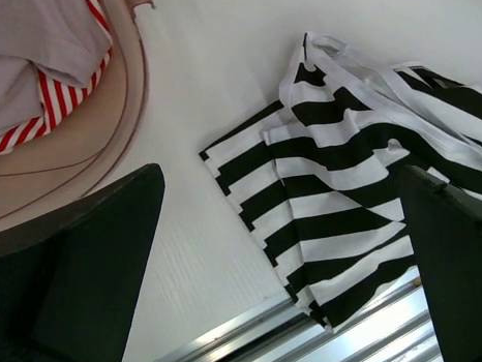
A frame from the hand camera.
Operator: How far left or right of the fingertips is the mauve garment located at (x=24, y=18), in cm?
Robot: 18.4 left
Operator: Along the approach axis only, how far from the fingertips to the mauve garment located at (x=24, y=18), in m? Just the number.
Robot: 0.155
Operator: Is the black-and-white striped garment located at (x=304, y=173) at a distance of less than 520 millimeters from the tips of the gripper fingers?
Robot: Yes
